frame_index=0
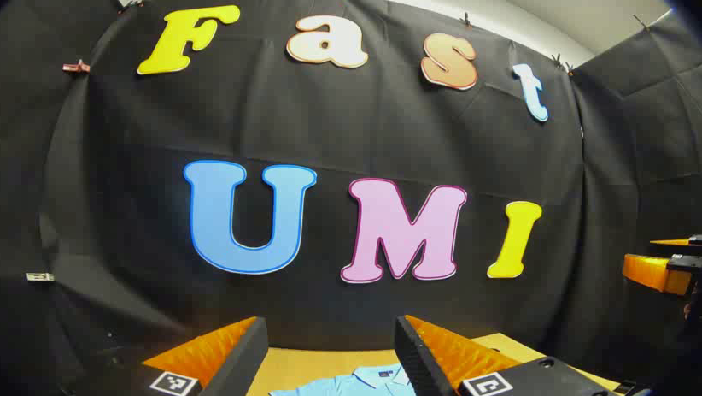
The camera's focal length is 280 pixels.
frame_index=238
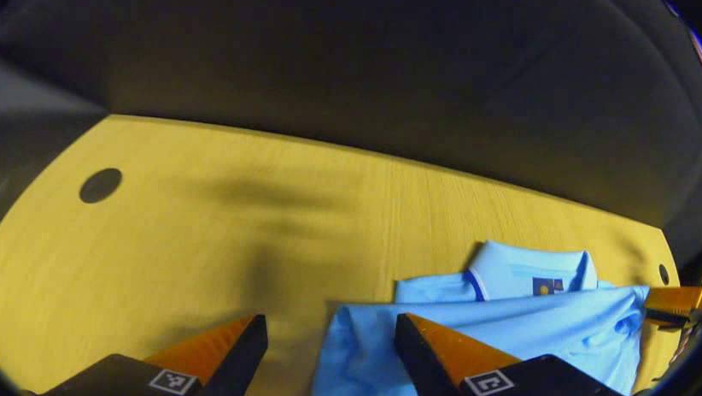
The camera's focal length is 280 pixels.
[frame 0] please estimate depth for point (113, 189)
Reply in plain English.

Estimated at 0.550 meters.

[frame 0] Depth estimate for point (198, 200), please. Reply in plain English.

I'd say 0.592 meters.

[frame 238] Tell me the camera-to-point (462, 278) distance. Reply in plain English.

Approximately 0.210 meters.

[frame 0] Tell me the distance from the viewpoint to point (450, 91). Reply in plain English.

It's about 0.741 meters away.

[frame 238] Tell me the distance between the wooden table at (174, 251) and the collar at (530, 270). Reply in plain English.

They're about 0.326 meters apart.

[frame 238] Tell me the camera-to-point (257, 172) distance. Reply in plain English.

Maybe 0.260 meters.

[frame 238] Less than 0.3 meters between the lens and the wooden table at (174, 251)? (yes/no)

Yes

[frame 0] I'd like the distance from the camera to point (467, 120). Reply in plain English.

Close to 0.746 meters.

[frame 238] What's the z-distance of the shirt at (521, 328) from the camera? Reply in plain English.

0.169 meters.

